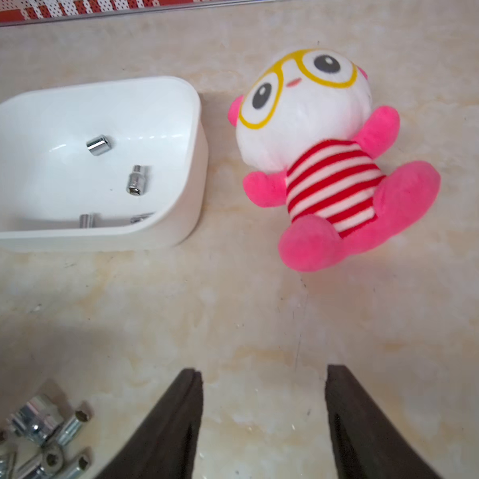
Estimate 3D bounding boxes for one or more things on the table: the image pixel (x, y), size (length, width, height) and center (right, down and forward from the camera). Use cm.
1. pink plush panda toy: [311, 129]; [16.1, 11.7, 9.1]; [6.4, -5.5, 22.5] cm

